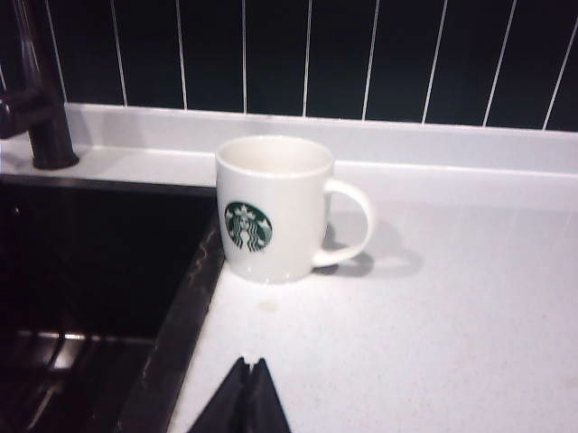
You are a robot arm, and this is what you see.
### In this image, is the mug at pixel x=276, y=208 narrower than 0.18 m?
Yes.

### Is it the sink at pixel x=91, y=270 or the white counter at pixel x=434, y=324 that's farther from the camera?
sink

